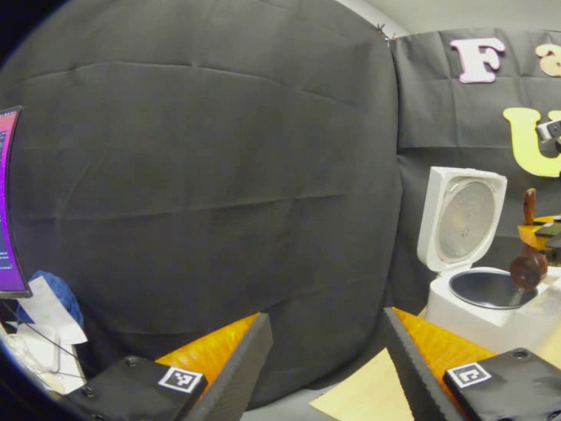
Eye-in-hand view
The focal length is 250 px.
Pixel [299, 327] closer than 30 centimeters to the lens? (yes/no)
No

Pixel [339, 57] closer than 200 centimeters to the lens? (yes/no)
Yes

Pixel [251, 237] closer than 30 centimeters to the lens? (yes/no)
No

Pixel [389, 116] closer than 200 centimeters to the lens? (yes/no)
Yes

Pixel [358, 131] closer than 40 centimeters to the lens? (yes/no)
No

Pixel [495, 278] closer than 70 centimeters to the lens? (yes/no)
Yes

